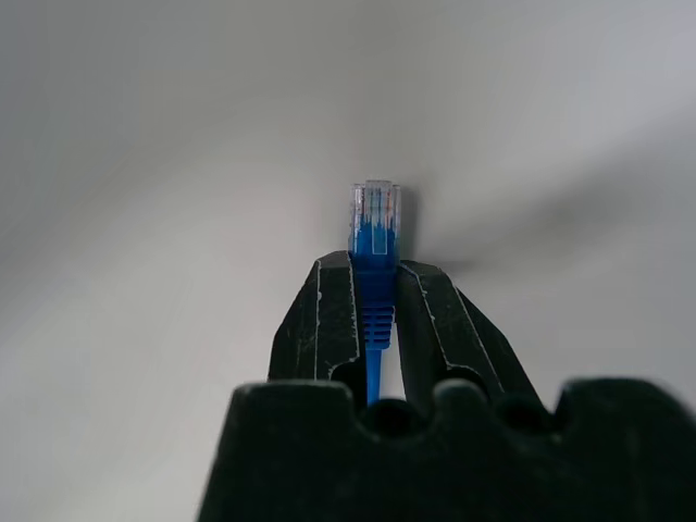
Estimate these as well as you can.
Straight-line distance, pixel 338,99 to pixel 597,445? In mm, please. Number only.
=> 85
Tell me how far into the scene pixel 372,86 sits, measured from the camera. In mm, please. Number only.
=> 101
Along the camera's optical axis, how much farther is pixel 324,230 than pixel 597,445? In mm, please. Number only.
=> 55
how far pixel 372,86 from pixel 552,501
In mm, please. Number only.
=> 88
